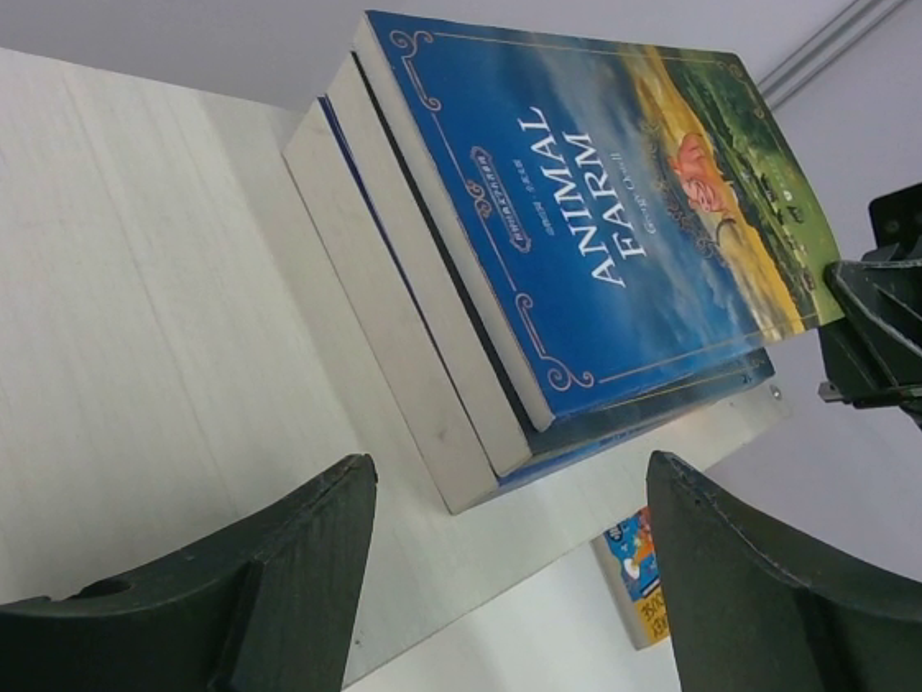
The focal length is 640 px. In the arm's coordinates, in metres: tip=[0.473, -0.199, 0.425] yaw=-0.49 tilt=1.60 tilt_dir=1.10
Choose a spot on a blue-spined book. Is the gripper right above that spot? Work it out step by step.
Blue-spined book: at (622, 204)
Going straight down, the gripper lands at: (386, 559)
Gap right in the image ≈ 0.031 m
Gap up in the image ≈ 0.115 m
Image right, in the arm's axes = (cos(yaw), sin(yaw)) = (cos(-0.49), sin(-0.49)) = (0.882, -0.471)
Image up, in the arm's axes = (-sin(yaw), cos(yaw)) = (0.471, 0.882)
Move = gap right × image right + gap up × image up = 0.031 × (0.882, -0.471) + 0.115 × (0.471, 0.882) = (0.082, 0.087) m
New position = tip + move = (0.473, -0.199) + (0.082, 0.087) = (0.555, -0.112) m
Length of the move = √(0.082² + 0.087²) = 0.120 m
Lined up (within 0.02 m)? 0.120 ≥ 0.02, so no
